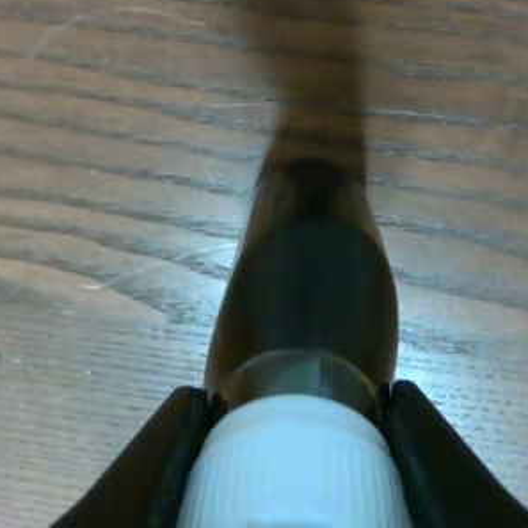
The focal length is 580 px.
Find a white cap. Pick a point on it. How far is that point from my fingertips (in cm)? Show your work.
Where the fingertips would meet: at (273, 413), depth ≈ 9.5 cm
White cap: at (294, 468), depth ≈ 6.9 cm
Forward = object depth - fingertip depth = 6.9 - 9.5 = -2.6 cm
Right of the fingertips ≈ 0.3 cm
Down from the fingertips ≈ -0.3 cm
Straight-line distance = √(forward² + right² + down²) = √((-2.6)² + 0.3² + (-0.3)²) = 2.6 cm
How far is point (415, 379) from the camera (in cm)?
18.1
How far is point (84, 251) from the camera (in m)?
0.177
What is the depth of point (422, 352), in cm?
17.8
